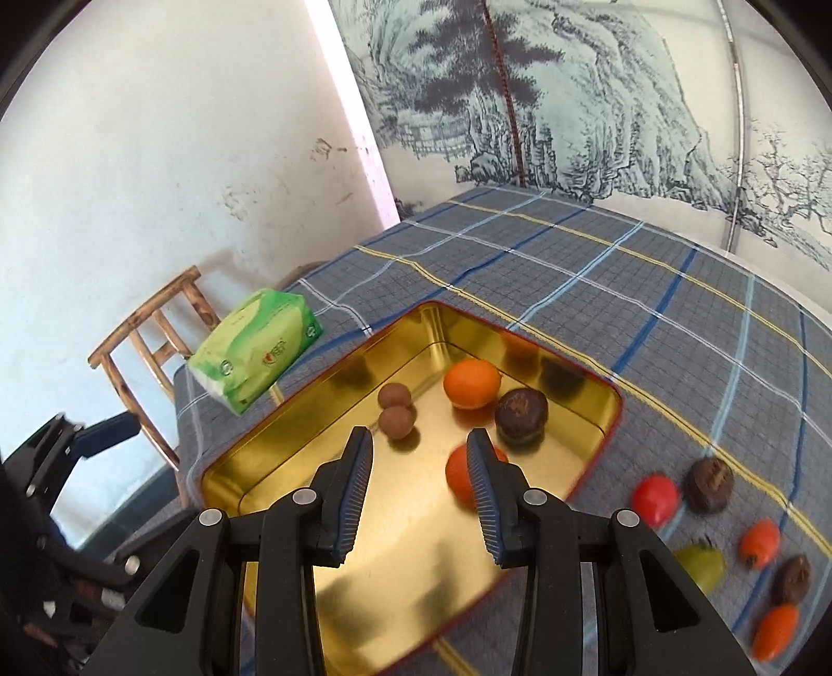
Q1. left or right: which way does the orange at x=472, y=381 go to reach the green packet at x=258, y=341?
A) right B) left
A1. B

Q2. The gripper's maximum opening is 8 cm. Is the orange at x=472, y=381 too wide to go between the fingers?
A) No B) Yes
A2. A

